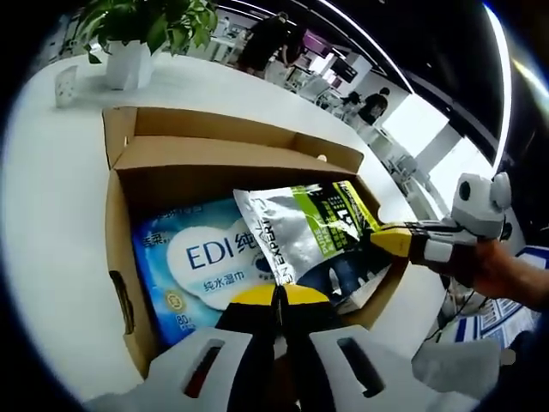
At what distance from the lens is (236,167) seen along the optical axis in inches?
5.25

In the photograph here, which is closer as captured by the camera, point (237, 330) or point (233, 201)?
point (237, 330)

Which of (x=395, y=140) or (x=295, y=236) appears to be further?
(x=395, y=140)

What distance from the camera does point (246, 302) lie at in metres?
0.085

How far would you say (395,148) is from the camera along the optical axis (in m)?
4.204

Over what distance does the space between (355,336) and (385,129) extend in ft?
20.071

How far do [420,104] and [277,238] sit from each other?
638.7 centimetres

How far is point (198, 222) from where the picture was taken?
0.138 meters

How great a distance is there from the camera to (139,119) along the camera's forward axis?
16.1 cm

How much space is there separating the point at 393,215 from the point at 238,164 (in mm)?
549

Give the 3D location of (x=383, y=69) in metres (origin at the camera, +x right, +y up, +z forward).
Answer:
(3.549, 4.722, 4.230)

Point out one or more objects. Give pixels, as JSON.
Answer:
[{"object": "potted plant", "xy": [128, 51]}, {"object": "small cup", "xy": [65, 86]}, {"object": "open cardboard box", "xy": [116, 215]}]

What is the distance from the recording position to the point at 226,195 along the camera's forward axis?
153mm

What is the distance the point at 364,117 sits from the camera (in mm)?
3164

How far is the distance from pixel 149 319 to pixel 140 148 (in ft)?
0.462

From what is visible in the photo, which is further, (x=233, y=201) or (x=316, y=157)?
(x=316, y=157)

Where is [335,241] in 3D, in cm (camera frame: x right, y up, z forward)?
(5.1, -3.4, 16.2)

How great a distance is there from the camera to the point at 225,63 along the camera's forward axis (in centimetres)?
211.9
